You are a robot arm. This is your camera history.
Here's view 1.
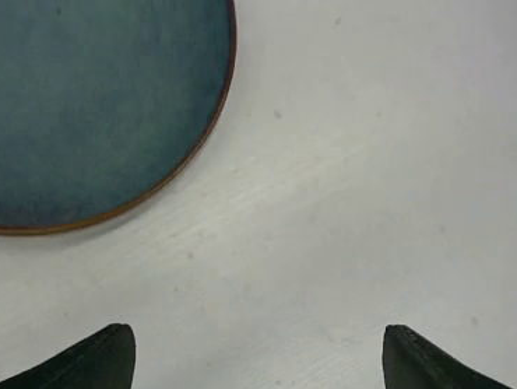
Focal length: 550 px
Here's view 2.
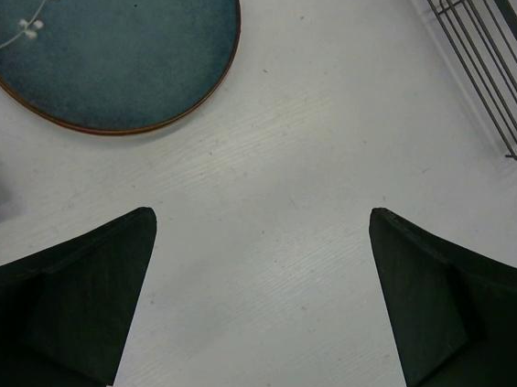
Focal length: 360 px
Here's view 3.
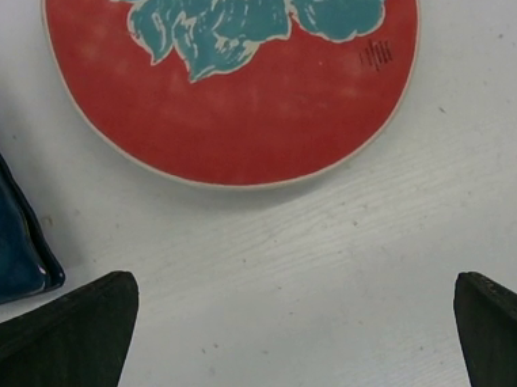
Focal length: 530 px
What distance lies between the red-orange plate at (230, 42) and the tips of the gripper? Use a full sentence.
The red-orange plate at (230, 42) sits 211 millimetres from the gripper's fingertips.
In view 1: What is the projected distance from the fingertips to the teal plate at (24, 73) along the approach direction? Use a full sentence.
Projected onto the approach axis, the distance from the fingertips to the teal plate at (24, 73) comes to 175 millimetres.
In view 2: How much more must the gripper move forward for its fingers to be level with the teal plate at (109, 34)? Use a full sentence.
Measured along the approach axis, the fingertips are short of the teal plate at (109, 34) by 207 millimetres.
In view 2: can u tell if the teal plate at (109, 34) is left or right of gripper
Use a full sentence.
To reach the teal plate at (109, 34), the hand has to go left.
